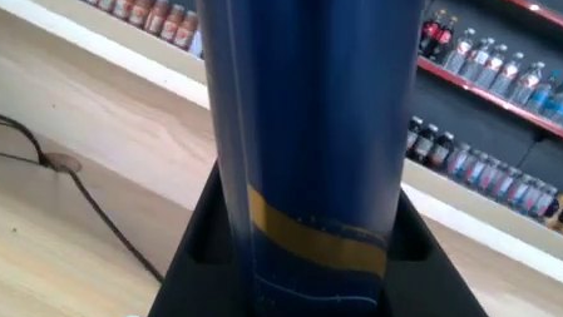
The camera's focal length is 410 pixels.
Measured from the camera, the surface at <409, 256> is 3.4 inches away.
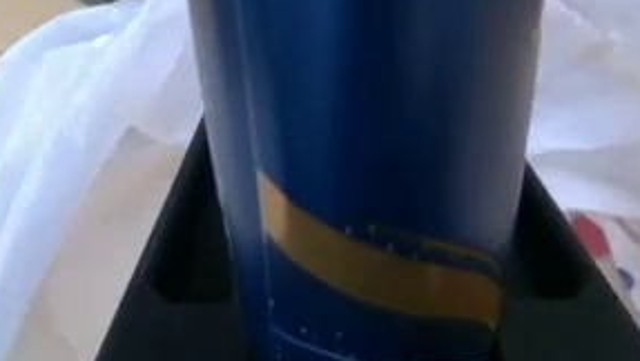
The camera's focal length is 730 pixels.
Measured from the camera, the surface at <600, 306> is 3.1 inches away.
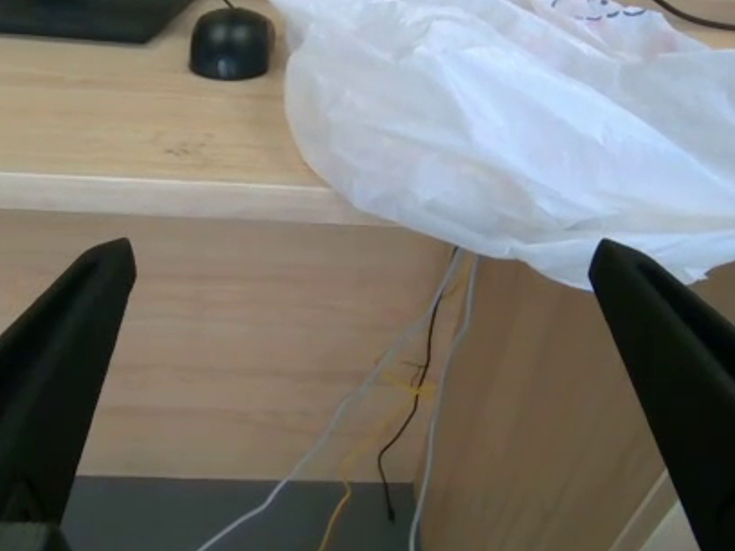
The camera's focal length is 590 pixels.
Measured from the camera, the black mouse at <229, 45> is 13.8 inches away.
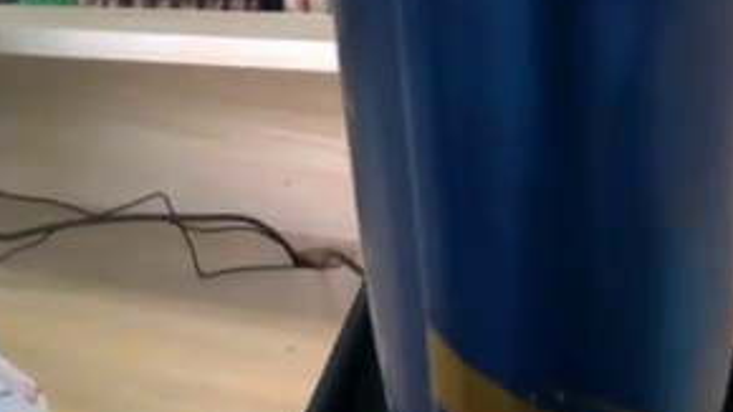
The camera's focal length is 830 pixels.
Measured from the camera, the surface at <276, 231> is 26.6 inches away.
